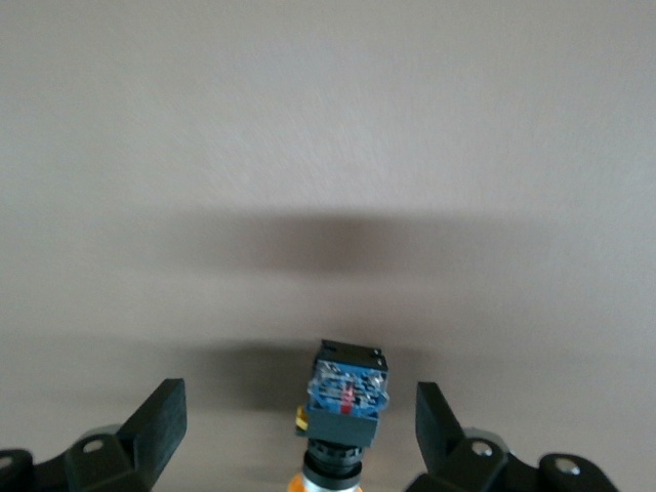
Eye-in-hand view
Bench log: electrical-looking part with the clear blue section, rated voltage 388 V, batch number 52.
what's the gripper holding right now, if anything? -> It doesn't appear to be holding anything; the fingers are open with a gap on either side of the part between them.
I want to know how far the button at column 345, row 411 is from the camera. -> 7.1 in.
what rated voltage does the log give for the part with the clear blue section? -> The log gives a rated voltage of 388 V.
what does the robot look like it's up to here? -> It looks like it's lining up to pick up, or has just let go of, a small electrical-looking part.
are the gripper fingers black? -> Yes, the gripper fingers are black.
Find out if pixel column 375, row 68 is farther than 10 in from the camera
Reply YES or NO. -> NO.
